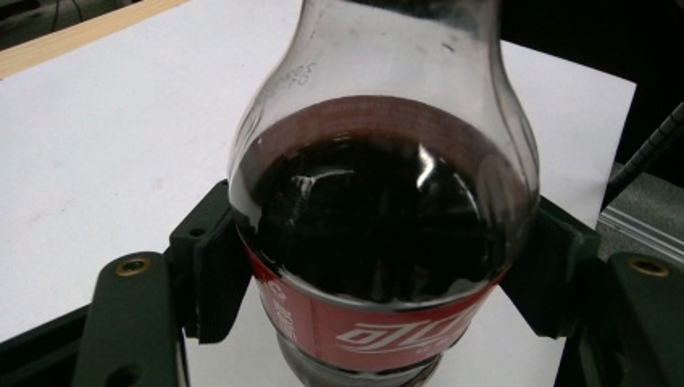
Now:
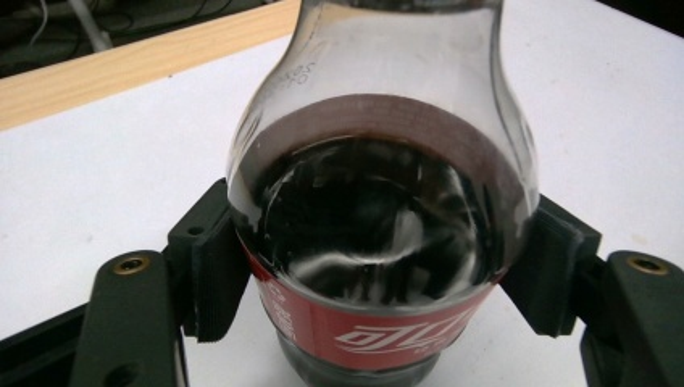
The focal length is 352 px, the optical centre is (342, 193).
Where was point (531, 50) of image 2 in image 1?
[287, 24]
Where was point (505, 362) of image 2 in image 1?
hidden
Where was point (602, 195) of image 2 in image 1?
hidden
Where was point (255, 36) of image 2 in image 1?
[78, 45]
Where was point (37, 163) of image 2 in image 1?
out of view
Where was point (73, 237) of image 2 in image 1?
out of view
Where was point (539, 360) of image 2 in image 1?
hidden
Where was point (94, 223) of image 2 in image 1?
out of view
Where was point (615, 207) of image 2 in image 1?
hidden
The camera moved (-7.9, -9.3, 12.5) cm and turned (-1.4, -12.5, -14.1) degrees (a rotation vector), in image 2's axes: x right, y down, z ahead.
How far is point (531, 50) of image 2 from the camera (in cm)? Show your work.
Match in image 1: (287, 24)
Lens distortion: small
Without the rotation = (287, 24) rotated by (1.4, 12.5, 14.1) degrees = (408, 14)
Shift in x = 408 − 531 = -123 px
Pixels from centre = 408 − 342 = 66 px
Depth = (focal length × move right − pixels from centre × move ahead) / shift = (352 × (-7.9) − 66 × 12.5) / (-123) = (-2780.8 − 825) / (-123) = -3605.8 / (-123) = 29.3 cm
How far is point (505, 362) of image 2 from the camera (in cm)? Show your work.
Match in image 1: hidden, so can't triangulate
Estimated depth ≈ 14.6 cm
